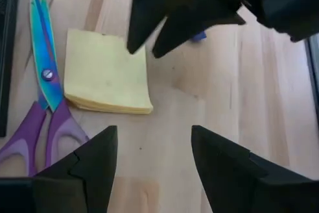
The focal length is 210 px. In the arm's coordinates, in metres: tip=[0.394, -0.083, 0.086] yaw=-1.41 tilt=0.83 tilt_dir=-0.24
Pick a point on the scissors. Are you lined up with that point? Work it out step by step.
Scissors: pixel (47, 102)
Going straight down, the gripper lands at: (112, 154)
Offset right in the picture ≈ -0.056 m
Offset up in the picture ≈ 0.036 m
Picture right, in the arm's axes = (cos(yaw), sin(yaw)) = (cos(-1.41), sin(-1.41)) = (0.160, -0.987)
Picture up, in the arm's axes = (-sin(yaw), cos(yaw)) = (0.987, 0.160)
Move = offset right × picture right + offset up × picture up = -0.056 × (0.160, -0.987) + 0.036 × (0.987, 0.160) = (0.027, 0.061) m
Goal = tip + move = (0.394, -0.083) + (0.027, 0.061) = (0.421, -0.022) m
Distance to move = √(0.027² + 0.061²) = 0.067 m
Lined up (within 0.02 m)? 0.067 ≥ 0.02, so no
